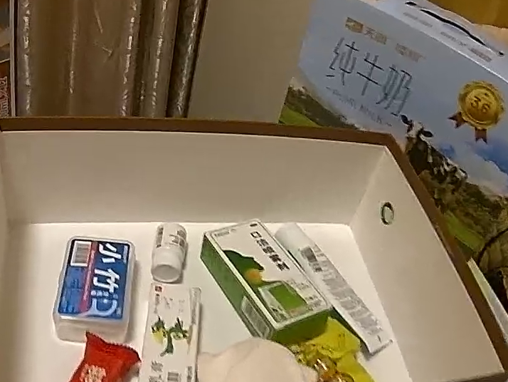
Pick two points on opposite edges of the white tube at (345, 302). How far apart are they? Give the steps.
True size: about 14.3 cm
Edges: (284, 224), (382, 349)
Apparent size = sqrt((382 - 284)^2 + (349 - 224)^2) = 159 px
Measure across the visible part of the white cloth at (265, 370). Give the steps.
True size: about 7.8 cm
Edges: (198, 376), (307, 367)
Apparent size = sqrt((307 - 198)^2 + (376 - 367)^2) = 109 px
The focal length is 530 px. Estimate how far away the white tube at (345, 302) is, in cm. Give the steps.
Distance from the camera = focal length * true size / apparent size = 530 * 14.3 / 159 = 47.7 cm
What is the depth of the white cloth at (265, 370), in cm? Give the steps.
Distance from the camera = focal length * true size / apparent size = 530 * 7.8 / 109 = 37.9 cm
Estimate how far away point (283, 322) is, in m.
0.390
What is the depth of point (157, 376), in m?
0.364
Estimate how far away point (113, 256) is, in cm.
42.1
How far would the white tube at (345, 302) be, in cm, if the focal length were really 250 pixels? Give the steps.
Distance from the camera = focal length * true size / apparent size = 250 * 14.3 / 159 = 22.5 cm
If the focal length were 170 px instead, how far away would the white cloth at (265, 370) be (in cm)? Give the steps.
Distance from the camera = focal length * true size / apparent size = 170 * 7.8 / 109 = 12.2 cm
